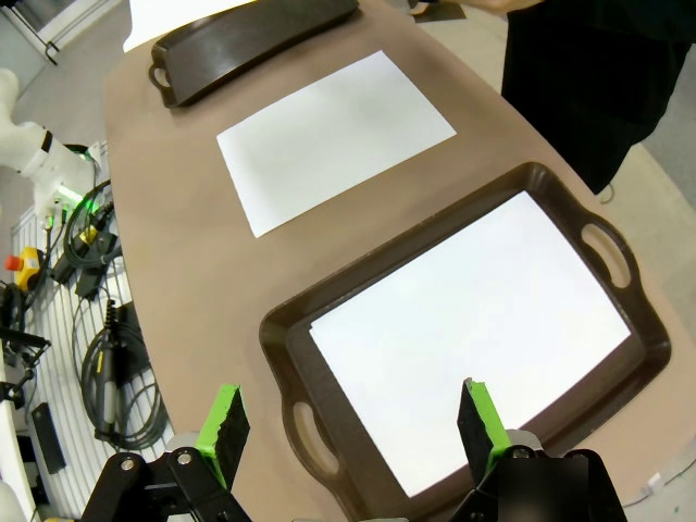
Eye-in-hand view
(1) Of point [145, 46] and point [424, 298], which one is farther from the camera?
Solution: Point [145, 46].
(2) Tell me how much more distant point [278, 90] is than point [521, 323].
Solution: 0.192 m.
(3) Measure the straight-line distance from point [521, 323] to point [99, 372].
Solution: 0.675 m.
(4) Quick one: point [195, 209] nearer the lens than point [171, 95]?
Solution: Yes.
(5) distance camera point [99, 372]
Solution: 0.590 m.
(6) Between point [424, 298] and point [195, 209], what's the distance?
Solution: 0.346 m.
